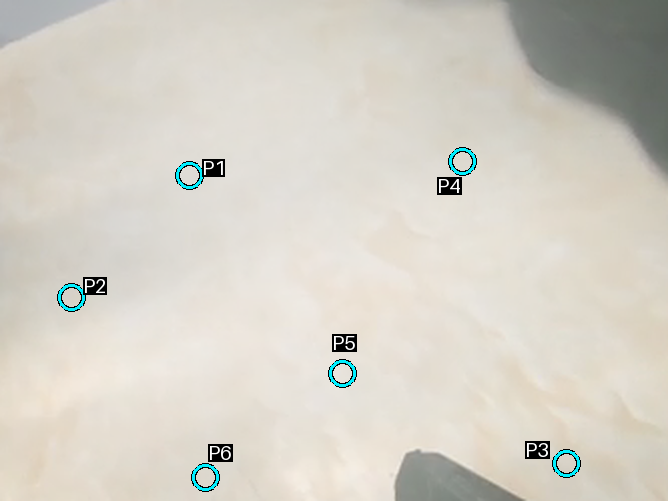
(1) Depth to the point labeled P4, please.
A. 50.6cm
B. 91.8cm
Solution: A. 50.6cm
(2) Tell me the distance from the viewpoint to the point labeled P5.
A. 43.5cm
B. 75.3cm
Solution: A. 43.5cm
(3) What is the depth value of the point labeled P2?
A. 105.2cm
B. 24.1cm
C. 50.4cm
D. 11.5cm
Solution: C. 50.4cm
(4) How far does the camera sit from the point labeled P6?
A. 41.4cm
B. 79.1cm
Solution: A. 41.4cm
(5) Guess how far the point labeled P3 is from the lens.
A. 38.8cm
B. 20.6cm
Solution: A. 38.8cm
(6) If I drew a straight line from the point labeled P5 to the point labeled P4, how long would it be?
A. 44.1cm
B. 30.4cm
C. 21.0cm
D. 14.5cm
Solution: D. 14.5cm
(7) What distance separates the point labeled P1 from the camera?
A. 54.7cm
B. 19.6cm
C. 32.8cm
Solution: A. 54.7cm
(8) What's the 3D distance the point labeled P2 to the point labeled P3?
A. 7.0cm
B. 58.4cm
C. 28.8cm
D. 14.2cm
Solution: C. 28.8cm
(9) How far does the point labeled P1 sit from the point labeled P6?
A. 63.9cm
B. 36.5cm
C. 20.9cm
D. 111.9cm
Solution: C. 20.9cm
